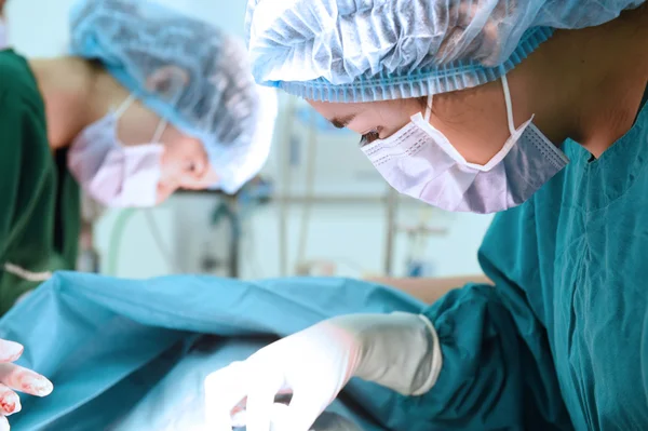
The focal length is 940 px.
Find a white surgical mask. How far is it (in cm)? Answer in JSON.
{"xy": [461, 178], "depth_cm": 74.3}
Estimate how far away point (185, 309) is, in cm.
82.6
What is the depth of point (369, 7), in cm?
67.0
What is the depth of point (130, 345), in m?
0.84
